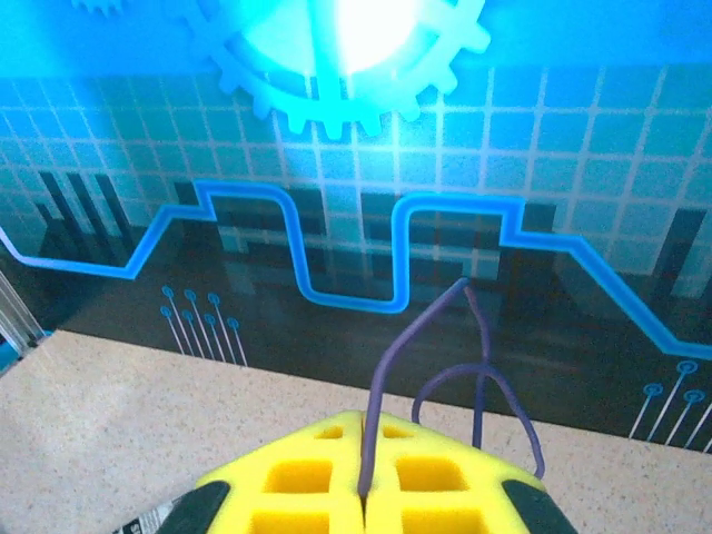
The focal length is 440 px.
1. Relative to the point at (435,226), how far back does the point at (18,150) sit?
Roughly 10.2 cm farther from the camera.
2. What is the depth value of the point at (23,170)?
It's about 53.3 cm away.
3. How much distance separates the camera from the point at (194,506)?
Roughly 5.8 cm.
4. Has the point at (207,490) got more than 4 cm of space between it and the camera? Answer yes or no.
yes
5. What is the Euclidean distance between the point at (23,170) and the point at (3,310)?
The distance is about 29.9 cm.
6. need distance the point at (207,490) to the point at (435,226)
approx 37.1 cm
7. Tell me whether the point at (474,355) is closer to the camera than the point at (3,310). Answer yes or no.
yes
